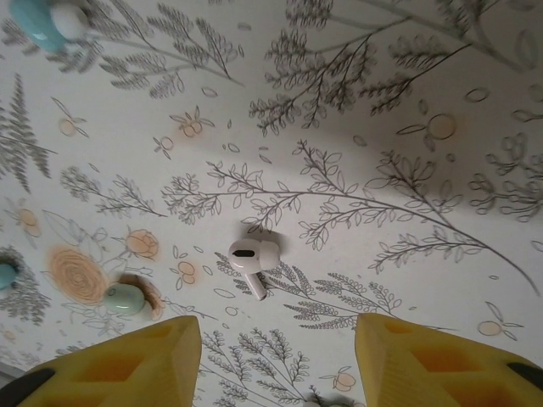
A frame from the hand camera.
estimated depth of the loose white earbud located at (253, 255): 0.140 metres
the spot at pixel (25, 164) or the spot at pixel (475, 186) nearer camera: the spot at pixel (475, 186)
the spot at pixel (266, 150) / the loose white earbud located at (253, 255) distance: 0.044 metres
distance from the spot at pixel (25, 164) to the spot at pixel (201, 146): 0.102 metres
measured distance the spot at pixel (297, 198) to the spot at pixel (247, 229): 0.028 metres
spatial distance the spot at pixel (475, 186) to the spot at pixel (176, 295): 0.149 metres
